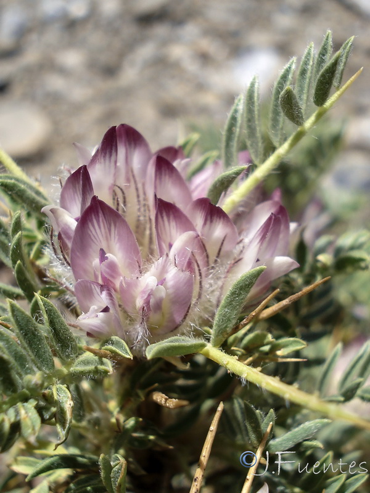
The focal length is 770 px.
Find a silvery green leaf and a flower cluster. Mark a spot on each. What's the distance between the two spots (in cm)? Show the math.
Silvery green leaf: pixel (253, 122), depth ≈ 12.3 cm
Flower cluster: pixel (157, 239), depth ≈ 11.1 cm
Difference in the image plane ≈ 2.4 cm
Depth difference = 12.3 - 11.1 = 1.2 cm
Straight-line distance = sqrt(difference in the image plane^2 + depth difference^2) = sqrt(2.4^2 + 1.2^2) = 2.7 cm
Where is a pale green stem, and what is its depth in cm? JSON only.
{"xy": [282, 150], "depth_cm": 11.9}
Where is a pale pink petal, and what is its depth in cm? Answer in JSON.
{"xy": [104, 238], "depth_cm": 10.9}
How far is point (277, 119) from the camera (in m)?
0.120
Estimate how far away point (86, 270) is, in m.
0.110
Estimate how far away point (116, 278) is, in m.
0.108
